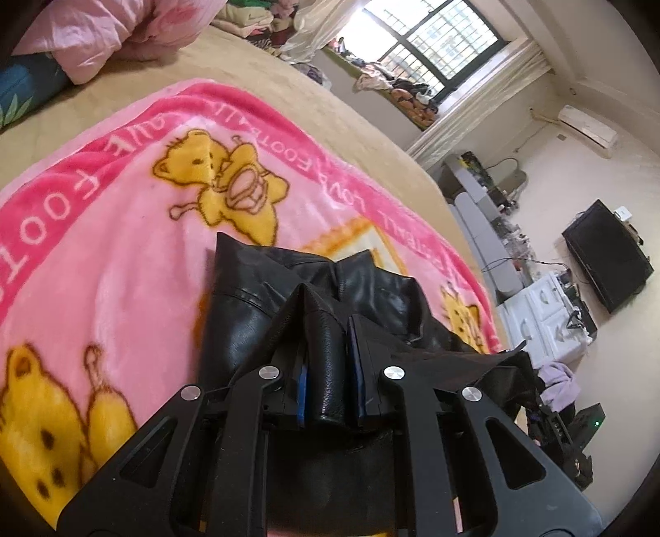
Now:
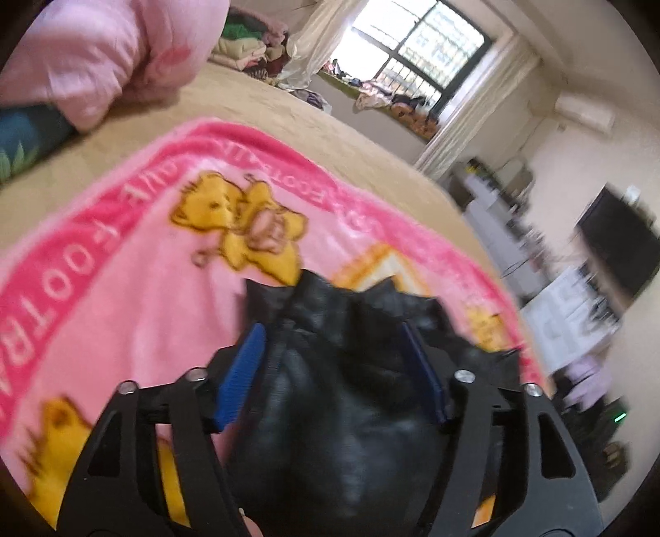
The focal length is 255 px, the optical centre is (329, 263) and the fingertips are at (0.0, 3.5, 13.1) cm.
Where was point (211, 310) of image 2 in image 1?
[180, 262]
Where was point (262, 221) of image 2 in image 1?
[243, 181]
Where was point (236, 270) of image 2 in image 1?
[210, 226]
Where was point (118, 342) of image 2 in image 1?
[85, 289]
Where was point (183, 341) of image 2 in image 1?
[148, 291]
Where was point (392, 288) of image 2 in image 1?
[369, 262]
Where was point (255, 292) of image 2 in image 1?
[226, 247]
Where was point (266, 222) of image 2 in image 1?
[247, 183]
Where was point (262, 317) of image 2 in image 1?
[230, 273]
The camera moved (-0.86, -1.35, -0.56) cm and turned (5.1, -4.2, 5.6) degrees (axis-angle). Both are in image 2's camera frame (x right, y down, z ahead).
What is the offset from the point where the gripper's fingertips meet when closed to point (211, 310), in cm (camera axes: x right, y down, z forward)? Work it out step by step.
In image 1: (180, 262)
Lens distortion: too large to triangulate
Depth ~ 22.2 cm
Right of the camera ~ -11.3 cm
Down from the camera ~ 4.5 cm
From the fingertips = (right, down, depth) - fingertips = (-11.3, 4.5, 22.2) - (0.0, 3.5, 13.1) = (-11.3, 1.0, 9.1) cm
If I closed now, would that point be between the fingertips? no
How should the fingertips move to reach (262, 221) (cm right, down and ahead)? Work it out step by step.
In image 1: (243, 181)
Lens distortion: small
Without the rotation = (243, 181) rotated by (-5.1, 4.2, -5.6) degrees = (259, 214)
Disparity in y = 214 - 221 = -7 px, too small to triangulate
Depth ~ 34.1 cm
Right of the camera ~ -9.3 cm
Down from the camera ~ -5.7 cm
From the fingertips = (right, down, depth) - fingertips = (-9.3, -5.7, 34.1) - (0.0, 3.5, 13.1) = (-9.3, -9.2, 21.0) cm
If I closed now, would that point be between the fingertips? no
